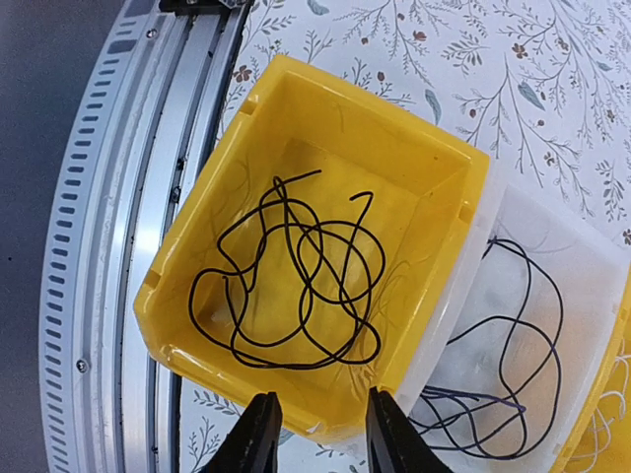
lens-to-yellow plastic bin near column 303, row 120 distance: 188 mm
TCP correction for the yellow plastic bin near column 303, row 120: Left by 9 mm; up by 67 mm
